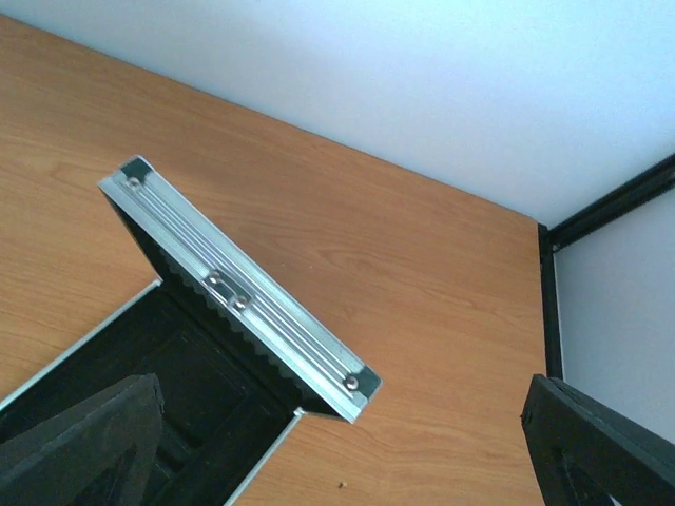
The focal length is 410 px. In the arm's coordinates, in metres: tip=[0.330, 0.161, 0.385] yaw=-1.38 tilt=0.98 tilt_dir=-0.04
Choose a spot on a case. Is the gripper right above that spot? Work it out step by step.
Case: at (239, 357)
Spot straight below the gripper: (226, 451)
Gap right in the picture ≈ 0.001 m
Gap up in the picture ≈ 0.089 m
Picture right, in the arm's axes = (cos(yaw), sin(yaw)) = (cos(-1.38), sin(-1.38)) = (0.190, -0.982)
Picture up, in the arm's axes = (-sin(yaw), cos(yaw)) = (0.982, 0.190)
Move = gap right × picture right + gap up × picture up = 0.001 × (0.190, -0.982) + 0.089 × (0.982, 0.190) = (0.088, 0.016) m
Goal = tip + move = (0.330, 0.161) + (0.088, 0.016) = (0.418, 0.177) m
Distance to move = √(0.088² + 0.016²) = 0.089 m
Lined up (within 0.02 m)? 0.089 ≥ 0.02, so no
